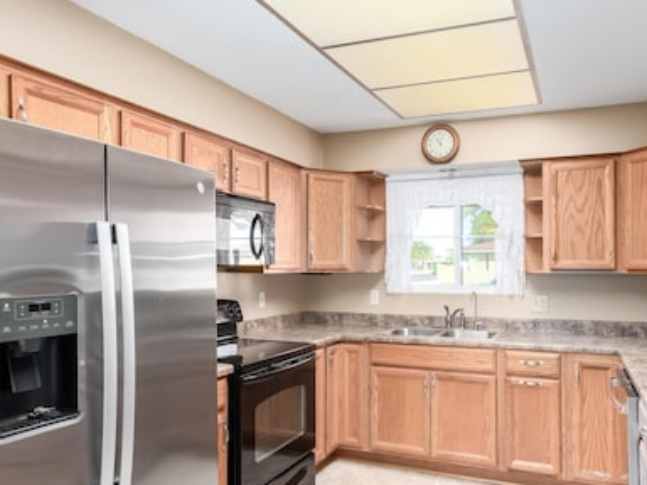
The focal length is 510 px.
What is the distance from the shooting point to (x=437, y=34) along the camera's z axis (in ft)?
8.00

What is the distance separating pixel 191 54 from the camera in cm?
287

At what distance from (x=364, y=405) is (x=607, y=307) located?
1867mm

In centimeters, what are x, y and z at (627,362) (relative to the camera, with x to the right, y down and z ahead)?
(151, 60, 234)

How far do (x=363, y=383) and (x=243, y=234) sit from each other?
144 cm

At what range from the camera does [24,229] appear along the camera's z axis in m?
1.38

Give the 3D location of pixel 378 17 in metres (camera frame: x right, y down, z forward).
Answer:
(0.25, -0.99, 2.30)

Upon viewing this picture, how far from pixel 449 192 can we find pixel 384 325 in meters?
1.21

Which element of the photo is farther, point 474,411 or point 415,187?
point 415,187

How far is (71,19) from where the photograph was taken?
2.38m

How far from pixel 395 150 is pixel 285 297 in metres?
1.49

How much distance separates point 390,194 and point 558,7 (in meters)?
2.22

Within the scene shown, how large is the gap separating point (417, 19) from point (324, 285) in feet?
8.39

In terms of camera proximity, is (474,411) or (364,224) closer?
(474,411)

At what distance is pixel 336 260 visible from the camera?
393cm

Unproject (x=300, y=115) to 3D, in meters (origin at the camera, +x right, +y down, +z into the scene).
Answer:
(-0.15, -0.94, 3.91)

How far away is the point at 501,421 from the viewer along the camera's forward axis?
3.10m

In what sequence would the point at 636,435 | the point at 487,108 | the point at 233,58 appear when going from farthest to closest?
the point at 487,108, the point at 233,58, the point at 636,435

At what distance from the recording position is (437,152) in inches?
155

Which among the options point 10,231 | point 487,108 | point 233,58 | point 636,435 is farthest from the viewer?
point 487,108

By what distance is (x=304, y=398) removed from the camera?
3.05 metres

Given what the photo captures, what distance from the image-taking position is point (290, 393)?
2915mm

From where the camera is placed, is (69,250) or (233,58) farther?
(233,58)
